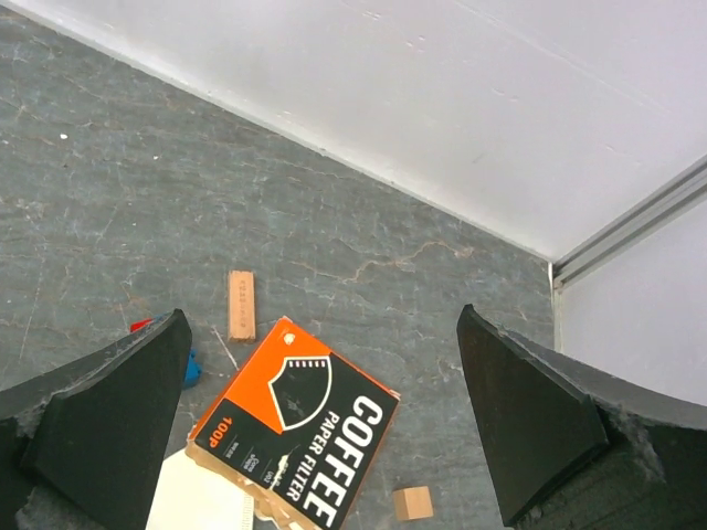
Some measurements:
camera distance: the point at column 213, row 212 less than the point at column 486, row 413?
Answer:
No
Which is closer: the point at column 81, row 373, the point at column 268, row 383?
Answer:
The point at column 81, row 373.
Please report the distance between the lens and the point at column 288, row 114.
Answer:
Maybe 24.9 inches.
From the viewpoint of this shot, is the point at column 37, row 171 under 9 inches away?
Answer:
No
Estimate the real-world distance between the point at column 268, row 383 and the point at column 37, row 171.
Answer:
Approximately 13.0 inches.
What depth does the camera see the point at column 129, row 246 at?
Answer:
I'd estimate 18.5 inches.
